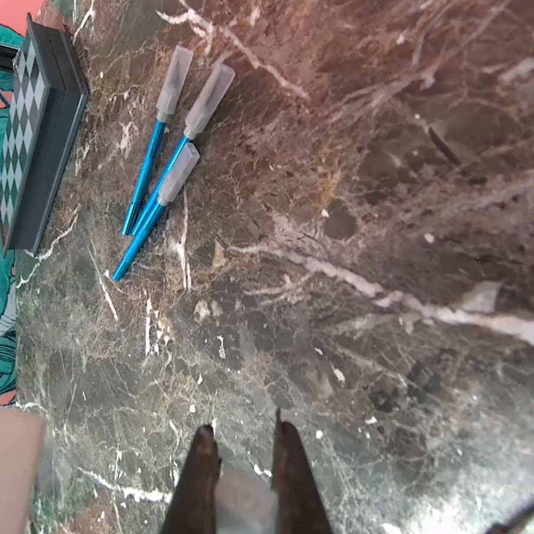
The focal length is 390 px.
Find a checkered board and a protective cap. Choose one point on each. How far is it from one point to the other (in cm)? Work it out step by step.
Checkered board: pixel (51, 88), depth ≈ 37.7 cm
Protective cap: pixel (223, 73), depth ≈ 22.2 cm
Gap in the image plane ≈ 17.5 cm
Depth gap = 37.7 − 22.2 = 15.5 cm
Distance = √(gap in the image plane² + depth gap²) = √(17.5² + 15.5²) = 23.4 cm
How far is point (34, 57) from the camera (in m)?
0.408
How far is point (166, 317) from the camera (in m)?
0.276
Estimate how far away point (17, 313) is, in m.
0.597
